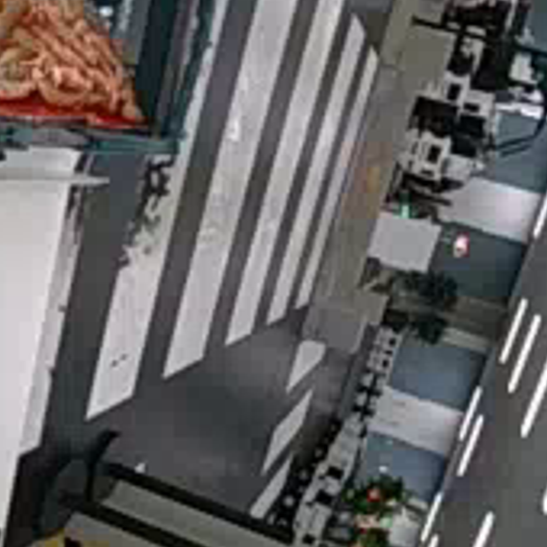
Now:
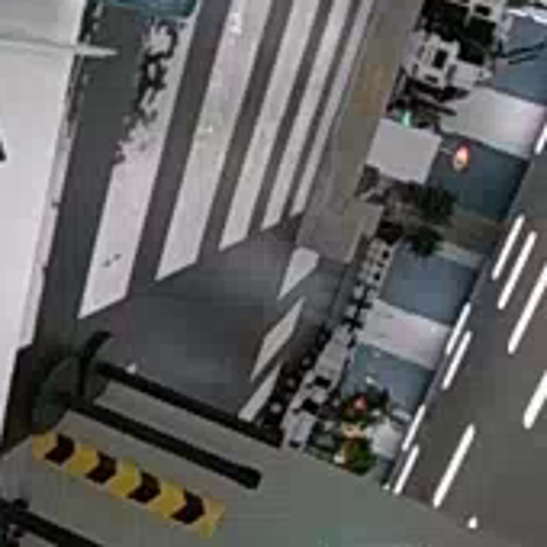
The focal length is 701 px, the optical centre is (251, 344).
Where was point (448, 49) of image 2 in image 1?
[441, 145]
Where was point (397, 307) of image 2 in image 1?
[408, 393]
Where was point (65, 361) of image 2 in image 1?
[71, 463]
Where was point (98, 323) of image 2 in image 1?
[105, 423]
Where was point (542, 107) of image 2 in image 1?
[536, 194]
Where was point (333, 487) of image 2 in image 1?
out of view
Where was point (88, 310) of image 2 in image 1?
[95, 411]
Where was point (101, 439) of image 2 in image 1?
[109, 541]
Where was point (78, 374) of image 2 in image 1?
[86, 476]
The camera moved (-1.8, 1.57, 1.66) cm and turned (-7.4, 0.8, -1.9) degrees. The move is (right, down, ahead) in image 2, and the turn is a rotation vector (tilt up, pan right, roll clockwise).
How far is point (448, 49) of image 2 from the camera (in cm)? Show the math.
Match in image 1: (441, 145)
Lens distortion: small
Without the rotation = (441, 145) rotated by (7.4, -0.8, 1.9) degrees = (447, 51)
Shift in y = 51 - 49 = 2 px, too small to triangulate
Depth ~ 834.5 cm
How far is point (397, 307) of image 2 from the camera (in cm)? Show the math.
Match in image 1: (408, 393)
Lens distortion: small
Without the rotation = (408, 393) rotated by (7.4, -0.8, 1.9) degrees = (397, 307)
Shift in x = 397 - 397 = 0 px, too small to triangulate
Depth ~ 1549.4 cm
